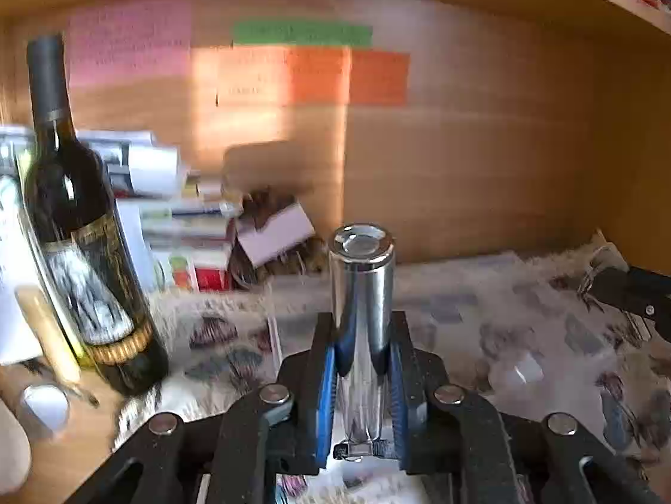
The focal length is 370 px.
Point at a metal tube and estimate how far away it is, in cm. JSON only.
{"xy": [361, 250], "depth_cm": 9.0}
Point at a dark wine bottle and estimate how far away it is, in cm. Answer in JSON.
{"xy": [69, 196], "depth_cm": 17.5}
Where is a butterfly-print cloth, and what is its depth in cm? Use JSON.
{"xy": [541, 337], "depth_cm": 35.1}
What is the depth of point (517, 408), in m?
0.269
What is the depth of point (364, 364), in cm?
10.3
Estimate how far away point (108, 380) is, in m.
0.238
